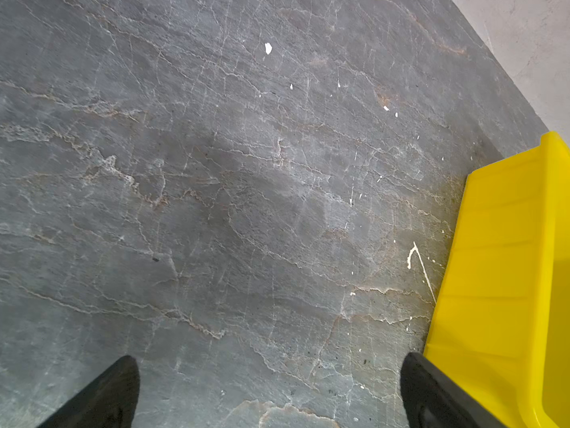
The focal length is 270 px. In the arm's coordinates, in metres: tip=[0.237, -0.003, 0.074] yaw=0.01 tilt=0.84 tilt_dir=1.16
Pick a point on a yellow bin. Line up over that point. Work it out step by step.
Yellow bin: at (540, 333)
Going straight down, the gripper lands at: (217, 352)
Offset right in the image ≈ 0.178 m
Offset up in the image ≈ 0.008 m
Image right, in the arm's axes = (cos(yaw), sin(yaw)) = (cos(0.01), sin(0.01)) = (1.000, 0.010)
Image up, in the arm's axes = (-sin(yaw), cos(yaw)) = (-0.010, 1.000)
Move = offset right × image right + offset up × image up = 0.178 × (1.000, 0.010) + 0.008 × (-0.010, 1.000) = (0.178, 0.010) m
New position = tip + move = (0.237, -0.003) + (0.178, 0.010) = (0.415, 0.007) m
Length of the move = √(0.178² + 0.010²) = 0.178 m
Already lined up (within 0.02 m)? 0.178 ≥ 0.02, so no
